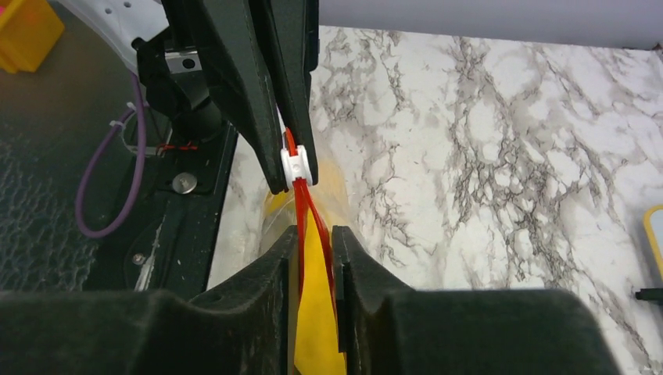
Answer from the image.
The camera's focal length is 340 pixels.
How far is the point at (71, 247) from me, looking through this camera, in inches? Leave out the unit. 14.6
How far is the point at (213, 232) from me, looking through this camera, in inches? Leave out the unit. 15.4
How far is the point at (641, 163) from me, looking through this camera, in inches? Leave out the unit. 18.8
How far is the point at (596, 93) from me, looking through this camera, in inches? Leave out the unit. 21.3
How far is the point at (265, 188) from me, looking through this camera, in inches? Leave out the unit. 16.6
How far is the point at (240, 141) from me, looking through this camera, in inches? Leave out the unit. 18.0
